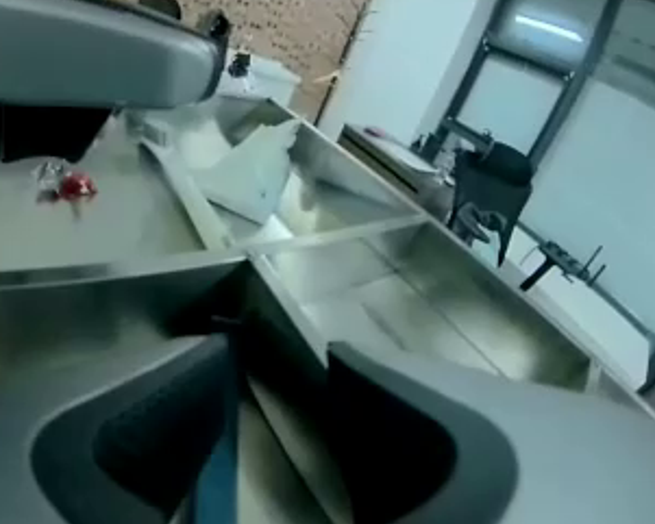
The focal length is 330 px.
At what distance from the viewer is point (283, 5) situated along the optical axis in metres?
2.710

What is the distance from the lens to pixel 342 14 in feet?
10.089

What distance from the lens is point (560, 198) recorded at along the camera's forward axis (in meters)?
2.390

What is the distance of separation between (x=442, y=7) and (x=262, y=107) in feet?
10.031

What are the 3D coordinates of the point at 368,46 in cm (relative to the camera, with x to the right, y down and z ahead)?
(53.7, -237.8, 318.0)

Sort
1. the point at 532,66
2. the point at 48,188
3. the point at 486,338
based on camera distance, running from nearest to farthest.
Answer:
the point at 48,188, the point at 486,338, the point at 532,66

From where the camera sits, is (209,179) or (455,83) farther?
(455,83)

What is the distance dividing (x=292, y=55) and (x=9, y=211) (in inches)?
146.57

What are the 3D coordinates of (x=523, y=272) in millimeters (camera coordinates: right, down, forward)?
(1324, 122, 2159)

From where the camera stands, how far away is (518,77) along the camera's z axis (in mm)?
2375

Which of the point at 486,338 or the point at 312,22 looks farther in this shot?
the point at 312,22

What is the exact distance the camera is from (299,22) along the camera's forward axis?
9.625ft

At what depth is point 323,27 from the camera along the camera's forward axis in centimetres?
309.5

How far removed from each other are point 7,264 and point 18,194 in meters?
0.099

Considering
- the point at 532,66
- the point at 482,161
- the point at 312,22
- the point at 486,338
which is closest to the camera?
the point at 486,338

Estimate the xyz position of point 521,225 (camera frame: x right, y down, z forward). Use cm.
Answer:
(166.3, -24.8, 268.1)

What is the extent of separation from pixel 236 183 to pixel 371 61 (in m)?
3.562

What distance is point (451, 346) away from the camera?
353mm

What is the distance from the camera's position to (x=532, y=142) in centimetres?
243.1

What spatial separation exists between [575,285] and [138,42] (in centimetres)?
282.6

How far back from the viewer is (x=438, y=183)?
6.067 feet

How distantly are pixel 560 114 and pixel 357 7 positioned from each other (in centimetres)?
252.8

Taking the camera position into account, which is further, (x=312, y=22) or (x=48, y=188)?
(x=312, y=22)
